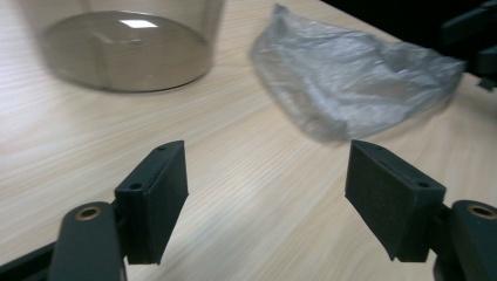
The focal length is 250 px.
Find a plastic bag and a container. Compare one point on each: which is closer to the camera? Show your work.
Plastic bag: pixel (351, 82), depth ≈ 26.9 cm
Container: pixel (121, 45), depth ≈ 16.0 cm
Comparison: 16.0 < 26.9
Answer: container
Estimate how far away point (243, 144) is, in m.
0.176
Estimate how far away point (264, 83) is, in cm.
23.5
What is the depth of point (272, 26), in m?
0.322
